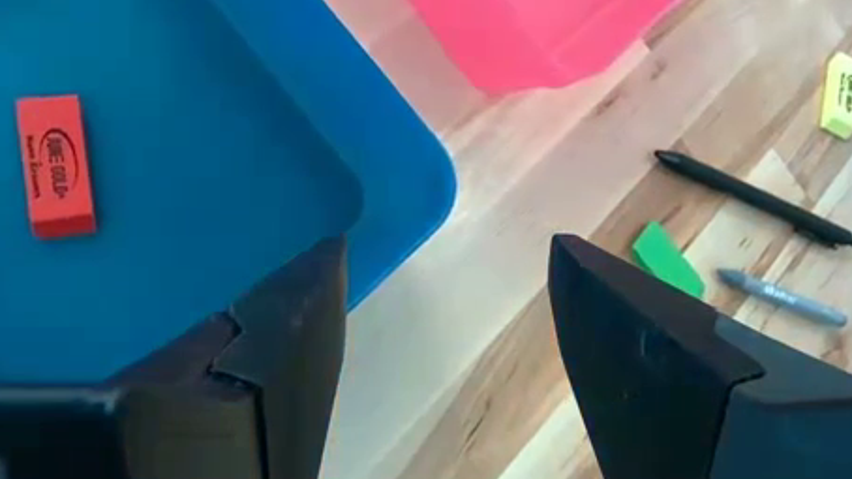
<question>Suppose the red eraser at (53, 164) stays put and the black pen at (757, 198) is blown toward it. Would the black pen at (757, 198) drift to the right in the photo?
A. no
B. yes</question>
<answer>A</answer>
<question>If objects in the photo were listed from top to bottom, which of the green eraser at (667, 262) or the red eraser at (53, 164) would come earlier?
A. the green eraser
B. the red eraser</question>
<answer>B</answer>
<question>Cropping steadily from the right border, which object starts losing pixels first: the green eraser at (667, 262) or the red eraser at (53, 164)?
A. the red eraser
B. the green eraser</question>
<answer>B</answer>
